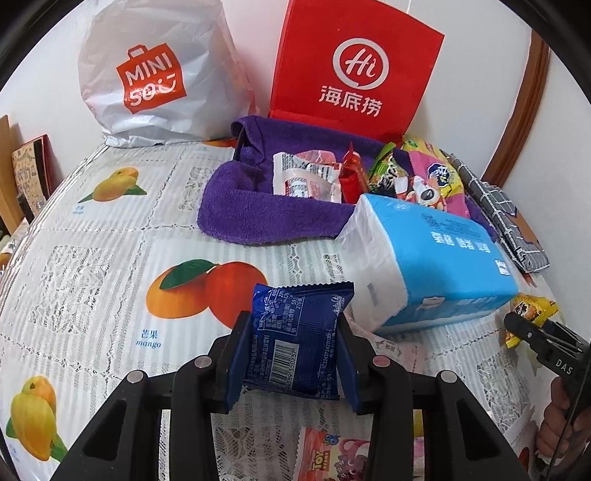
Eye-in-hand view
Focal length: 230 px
Input: the point at (354, 362) vs the red Hi paper bag at (356, 71), which is further away
Reply in plain English.
Output: Looks like the red Hi paper bag at (356, 71).
Input: Who's farther from the camera here, the blue tissue pack at (428, 260) or the purple towel at (265, 215)? Reply in plain English.
Output: I'd go with the purple towel.
Input: How much distance separates the camera from the dark blue snack packet at (299, 336)? Reply in plain English.
Output: 9.7 centimeters, roughly.
Input: What is the distance between the camera and the point at (249, 275)? Reply in plain English.
Output: 15.7 centimeters from the camera.
